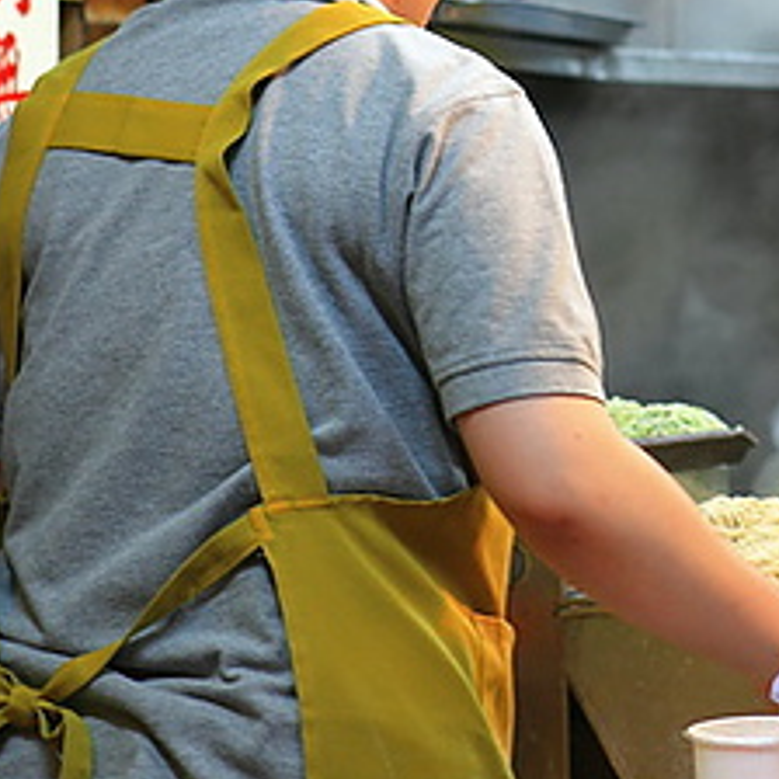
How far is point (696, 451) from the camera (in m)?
3.706
